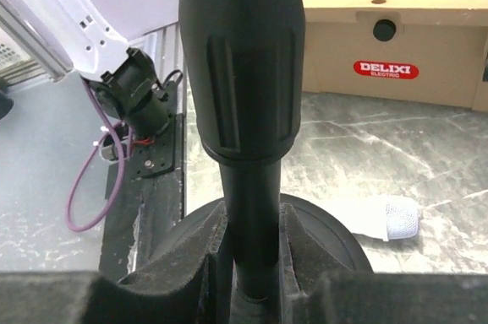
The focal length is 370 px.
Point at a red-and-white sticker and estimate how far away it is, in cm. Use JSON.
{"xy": [375, 69], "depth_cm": 45.3}
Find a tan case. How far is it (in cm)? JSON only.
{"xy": [445, 18], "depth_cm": 33.3}
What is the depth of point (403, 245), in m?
0.39
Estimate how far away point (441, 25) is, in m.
0.36
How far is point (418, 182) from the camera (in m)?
0.43
